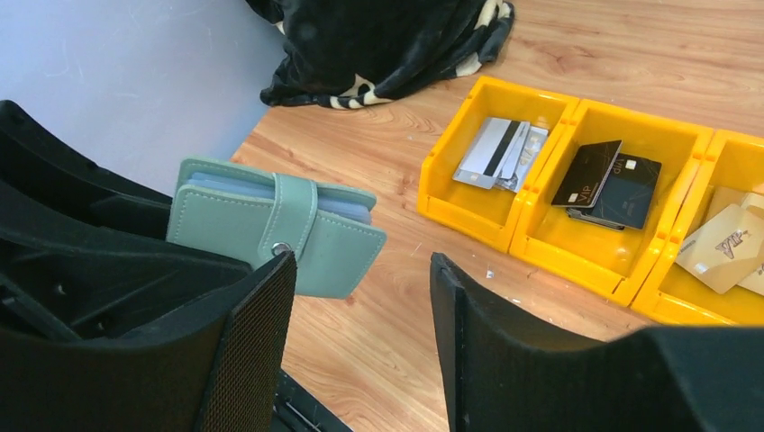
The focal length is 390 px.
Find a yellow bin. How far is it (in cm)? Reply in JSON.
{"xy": [600, 256], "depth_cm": 40.8}
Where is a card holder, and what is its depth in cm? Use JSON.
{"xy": [242, 227], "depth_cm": 18.5}
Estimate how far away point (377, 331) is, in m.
0.45
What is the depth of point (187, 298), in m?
0.20
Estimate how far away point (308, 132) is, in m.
0.64
